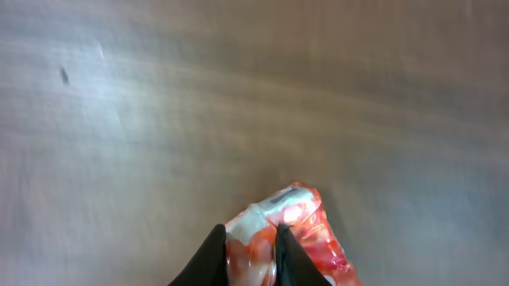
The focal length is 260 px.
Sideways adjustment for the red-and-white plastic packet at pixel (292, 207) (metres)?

right by 0.017

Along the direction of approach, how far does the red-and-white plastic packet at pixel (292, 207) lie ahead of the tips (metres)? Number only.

0.014

